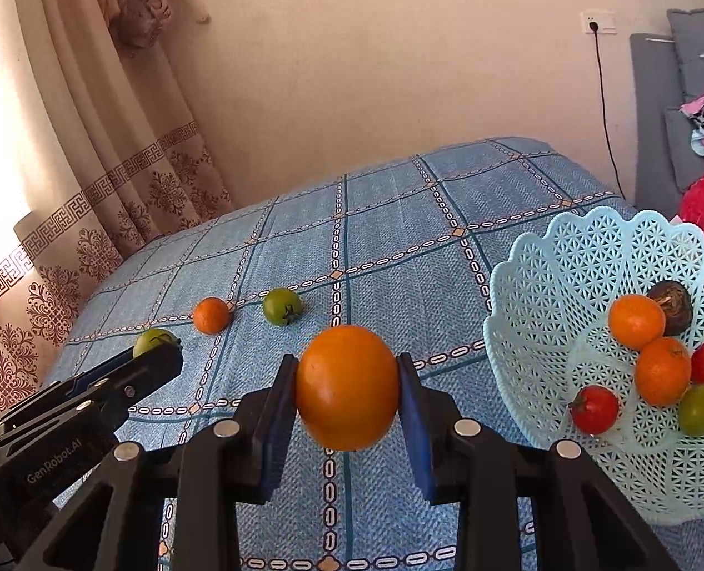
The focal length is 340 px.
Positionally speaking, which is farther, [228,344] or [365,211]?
[365,211]

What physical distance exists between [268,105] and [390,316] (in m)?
1.057

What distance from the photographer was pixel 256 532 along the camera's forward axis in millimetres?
170

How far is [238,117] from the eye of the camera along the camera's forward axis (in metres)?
1.070

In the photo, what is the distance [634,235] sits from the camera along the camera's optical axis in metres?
0.191

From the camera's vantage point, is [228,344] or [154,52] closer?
[228,344]

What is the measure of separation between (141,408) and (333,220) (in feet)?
1.055

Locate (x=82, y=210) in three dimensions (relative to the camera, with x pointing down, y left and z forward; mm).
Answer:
(-156, 574, 548)

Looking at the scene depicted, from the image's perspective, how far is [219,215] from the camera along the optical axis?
122.2cm

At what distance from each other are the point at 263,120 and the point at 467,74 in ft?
2.407

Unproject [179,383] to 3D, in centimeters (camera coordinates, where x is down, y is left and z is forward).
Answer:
(9.7, 16.8, 29.4)

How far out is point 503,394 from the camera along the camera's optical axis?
0.126 meters

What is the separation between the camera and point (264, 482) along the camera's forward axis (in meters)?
0.067

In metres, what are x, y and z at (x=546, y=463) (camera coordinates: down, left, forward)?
(0.044, -0.048, 0.066)

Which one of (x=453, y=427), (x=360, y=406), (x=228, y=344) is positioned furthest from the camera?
(x=228, y=344)

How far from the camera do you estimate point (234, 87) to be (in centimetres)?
99.9

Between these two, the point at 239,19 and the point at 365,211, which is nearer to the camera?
the point at 365,211

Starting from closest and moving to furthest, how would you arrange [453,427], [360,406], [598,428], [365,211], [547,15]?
[453,427]
[360,406]
[598,428]
[365,211]
[547,15]

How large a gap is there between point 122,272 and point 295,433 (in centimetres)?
54.0

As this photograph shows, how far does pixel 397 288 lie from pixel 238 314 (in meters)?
0.169

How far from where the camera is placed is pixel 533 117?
1024mm

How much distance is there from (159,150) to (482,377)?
3.050 feet

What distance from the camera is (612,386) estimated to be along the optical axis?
0.155m
